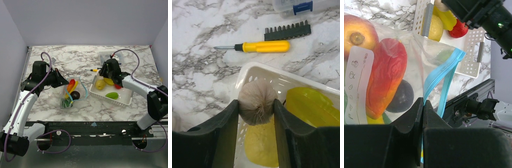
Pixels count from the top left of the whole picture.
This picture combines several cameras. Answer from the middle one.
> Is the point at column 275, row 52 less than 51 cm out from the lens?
yes
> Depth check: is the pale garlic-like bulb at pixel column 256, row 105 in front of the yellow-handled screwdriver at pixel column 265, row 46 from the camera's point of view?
yes
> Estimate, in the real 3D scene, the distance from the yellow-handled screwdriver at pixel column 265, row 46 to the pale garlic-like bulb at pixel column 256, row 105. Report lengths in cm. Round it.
13 cm or so.
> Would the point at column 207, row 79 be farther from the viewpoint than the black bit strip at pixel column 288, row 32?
yes
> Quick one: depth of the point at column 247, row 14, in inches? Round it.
Looks like 10 in.
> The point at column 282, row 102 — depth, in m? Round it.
Roughly 0.23 m.
